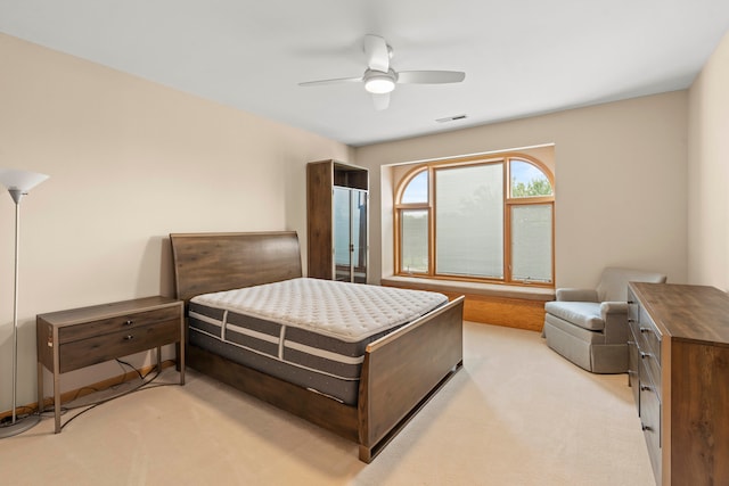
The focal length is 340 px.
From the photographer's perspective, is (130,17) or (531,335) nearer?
(130,17)

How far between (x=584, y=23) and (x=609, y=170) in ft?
6.91

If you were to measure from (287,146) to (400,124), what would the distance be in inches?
59.7

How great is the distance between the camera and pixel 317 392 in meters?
2.11

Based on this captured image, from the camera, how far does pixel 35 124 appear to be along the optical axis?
2.46 metres

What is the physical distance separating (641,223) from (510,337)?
6.09 ft

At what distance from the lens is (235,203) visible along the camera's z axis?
387cm

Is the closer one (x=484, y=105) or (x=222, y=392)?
(x=222, y=392)

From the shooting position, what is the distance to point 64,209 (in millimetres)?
2592

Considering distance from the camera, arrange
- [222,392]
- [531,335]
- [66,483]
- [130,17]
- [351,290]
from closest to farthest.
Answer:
[66,483] → [130,17] → [222,392] → [351,290] → [531,335]

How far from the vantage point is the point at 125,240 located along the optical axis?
2.95 meters

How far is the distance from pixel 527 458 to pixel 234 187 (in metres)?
3.60

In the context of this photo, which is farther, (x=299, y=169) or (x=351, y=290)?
(x=299, y=169)

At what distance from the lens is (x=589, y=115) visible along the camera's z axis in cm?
385

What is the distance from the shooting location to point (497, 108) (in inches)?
153

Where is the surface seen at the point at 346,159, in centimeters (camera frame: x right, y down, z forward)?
(-29, -137, 558)

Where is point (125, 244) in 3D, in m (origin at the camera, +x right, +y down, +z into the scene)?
(-2.08, 0.01, 2.95)

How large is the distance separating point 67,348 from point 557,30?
154 inches

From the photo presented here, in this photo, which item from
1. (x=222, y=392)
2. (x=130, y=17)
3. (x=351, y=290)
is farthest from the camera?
(x=351, y=290)

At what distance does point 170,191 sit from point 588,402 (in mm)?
3982

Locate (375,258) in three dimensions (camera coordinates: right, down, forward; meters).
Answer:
(0.18, 0.27, 5.67)

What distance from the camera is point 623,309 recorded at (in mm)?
2947

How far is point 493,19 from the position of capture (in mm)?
2203
